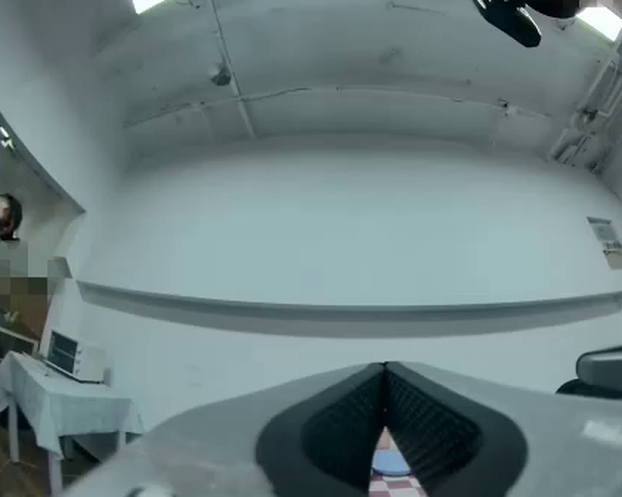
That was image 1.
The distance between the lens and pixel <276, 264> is 1.4 m.
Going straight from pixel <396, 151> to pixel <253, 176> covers 1.2 m.
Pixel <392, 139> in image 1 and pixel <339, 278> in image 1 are 1.4 m apart.
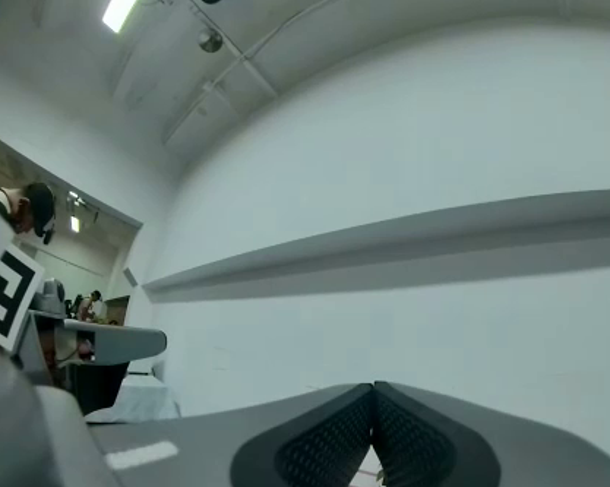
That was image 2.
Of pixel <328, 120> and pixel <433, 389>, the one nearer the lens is pixel <433, 389>.
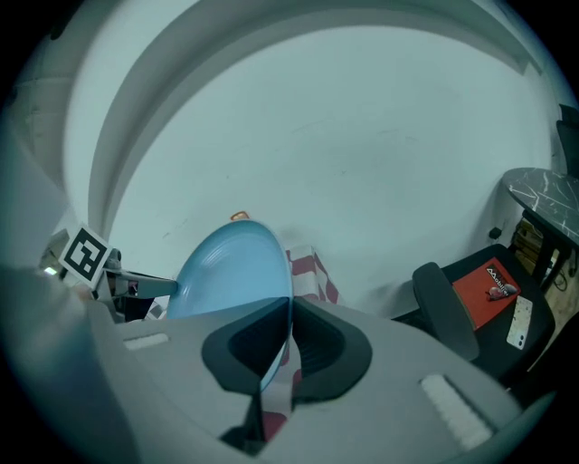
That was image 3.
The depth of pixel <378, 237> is 0.4 m.
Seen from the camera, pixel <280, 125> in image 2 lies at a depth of 1.4 m.
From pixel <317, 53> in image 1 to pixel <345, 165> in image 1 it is 1.0 m.
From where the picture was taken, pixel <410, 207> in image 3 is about 0.3 m away.
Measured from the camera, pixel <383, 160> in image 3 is 0.3 m away.
